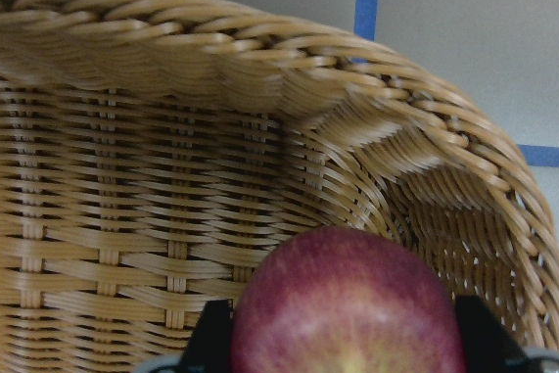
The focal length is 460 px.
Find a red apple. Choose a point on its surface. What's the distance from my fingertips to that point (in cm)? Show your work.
Where the fingertips would meet: pixel (340, 315), depth ≈ 16.0 cm
Red apple: pixel (343, 308), depth ≈ 11.8 cm
Forward = object depth − fingertip depth = 11.8 − 16.0 = -4.2 cm
Right of the fingertips ≈ -0.3 cm
Down from the fingertips ≈ -1.7 cm
Total distance = √(forward² + right² + down²) = √((-4.2)² + (-0.3)² + (-1.7)²) = 4.5 cm
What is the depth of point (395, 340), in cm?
11.6
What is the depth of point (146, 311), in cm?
21.2
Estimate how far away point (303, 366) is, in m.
0.11
